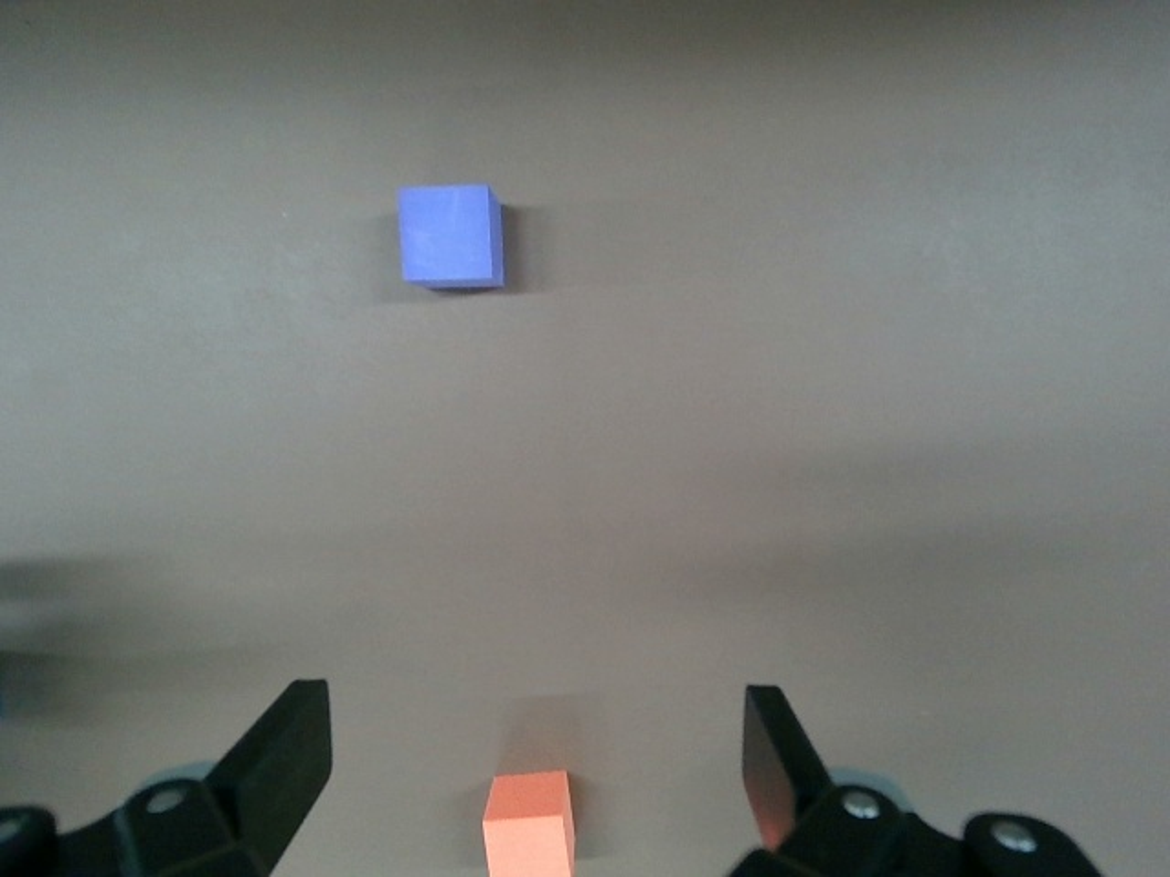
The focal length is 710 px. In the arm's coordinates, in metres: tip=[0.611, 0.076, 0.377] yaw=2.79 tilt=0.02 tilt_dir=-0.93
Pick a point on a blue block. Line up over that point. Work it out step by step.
Blue block: at (448, 223)
Going straight down, the gripper lands at: (578, 467)
Offset right in the picture ≈ -0.082 m
Offset up in the picture ≈ 0.170 m
Picture right, in the arm's axes = (cos(yaw), sin(yaw)) = (cos(2.79), sin(2.79)) = (-0.939, 0.344)
Picture up, in the arm's axes = (-sin(yaw), cos(yaw)) = (-0.344, -0.939)
Move = offset right × picture right + offset up × picture up = -0.082 × (-0.939, 0.344) + 0.170 × (-0.344, -0.939) = (0.019, -0.188) m
Goal = tip + move = (0.611, 0.076) + (0.019, -0.188) = (0.630, -0.112) m
Length of the move = √(0.019² + (-0.188)²) = 0.189 m
Lined up before the move (within 0.02 m)? 0.189 ≥ 0.02, so no
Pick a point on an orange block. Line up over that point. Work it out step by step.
Orange block: at (531, 839)
Going straight down, the gripper lands at: (578, 467)
Offset right in the picture ≈ -0.037 m
Offset up in the picture ≈ -0.274 m
Picture right, in the arm's axes = (cos(yaw), sin(yaw)) = (cos(2.79), sin(2.79)) = (-0.939, 0.344)
Picture up, in the arm's axes = (-sin(yaw), cos(yaw)) = (-0.344, -0.939)
Move = offset right × picture right + offset up × picture up = -0.037 × (-0.939, 0.344) + (-0.274) × (-0.344, -0.939) = (0.129, 0.245) m
Goal = tip + move = (0.611, 0.076) + (0.129, 0.245) = (0.740, 0.321) m
Length of the move = √(0.129² + 0.245²) = 0.277 m
Lined up before the move (within 0.02 m)? 0.277 ≥ 0.02, so no
